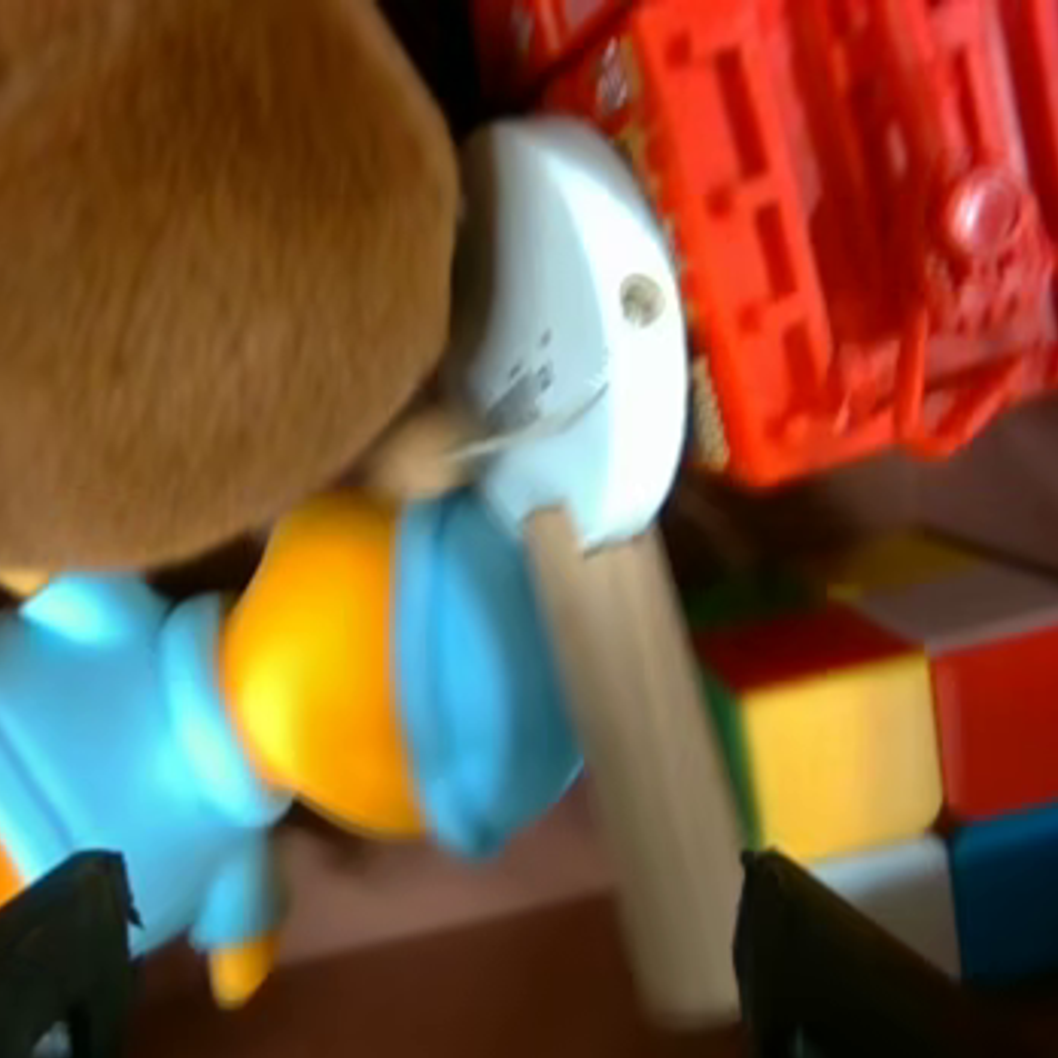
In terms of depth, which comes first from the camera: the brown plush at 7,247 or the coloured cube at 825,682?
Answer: the brown plush
